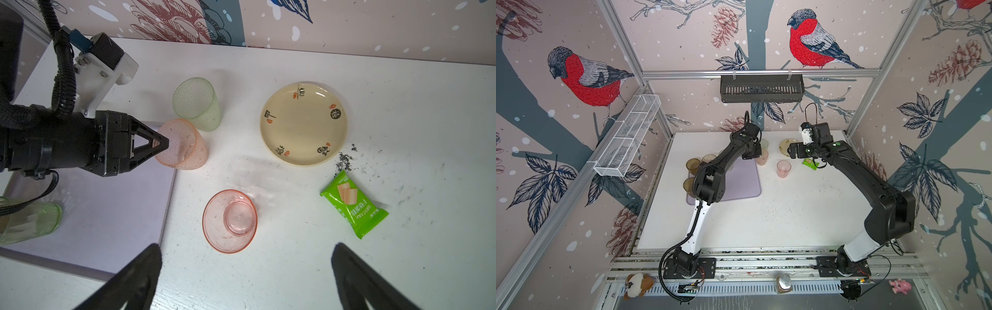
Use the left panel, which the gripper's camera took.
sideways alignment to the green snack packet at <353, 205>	6 inches right.
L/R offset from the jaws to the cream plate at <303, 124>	4 inches right.
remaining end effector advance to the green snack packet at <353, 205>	5 inches.
